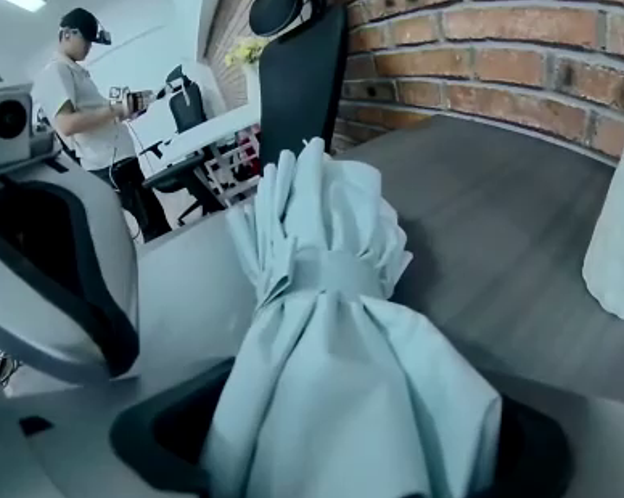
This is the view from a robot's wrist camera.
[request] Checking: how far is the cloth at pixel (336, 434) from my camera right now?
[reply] 5.5cm.
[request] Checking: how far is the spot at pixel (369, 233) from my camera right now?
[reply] 11.2cm.
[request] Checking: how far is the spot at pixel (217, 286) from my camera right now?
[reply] 22.1cm.
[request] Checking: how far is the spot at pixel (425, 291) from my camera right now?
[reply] 15.2cm.
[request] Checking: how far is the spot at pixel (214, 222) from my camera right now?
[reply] 31.6cm.
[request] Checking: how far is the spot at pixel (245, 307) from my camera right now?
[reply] 19.3cm.
